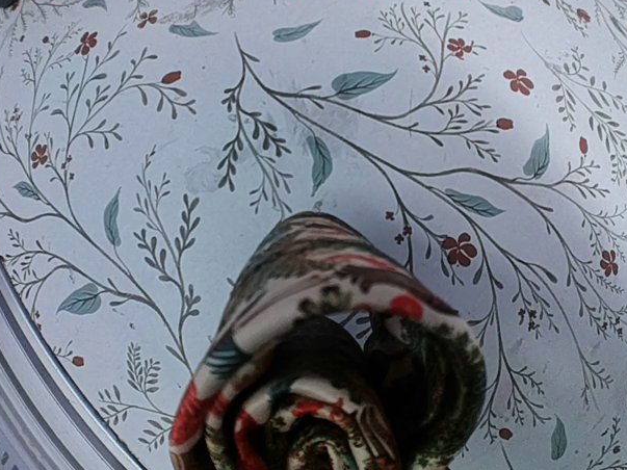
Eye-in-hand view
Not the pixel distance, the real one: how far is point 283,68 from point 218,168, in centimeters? 5.8 centimeters
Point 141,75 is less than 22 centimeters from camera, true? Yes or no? Yes
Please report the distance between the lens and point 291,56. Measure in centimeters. 15.8 centimeters
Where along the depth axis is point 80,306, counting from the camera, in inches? 6.0 inches
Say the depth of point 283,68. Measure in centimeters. 15.8 centimeters
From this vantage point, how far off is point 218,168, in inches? 6.1 inches
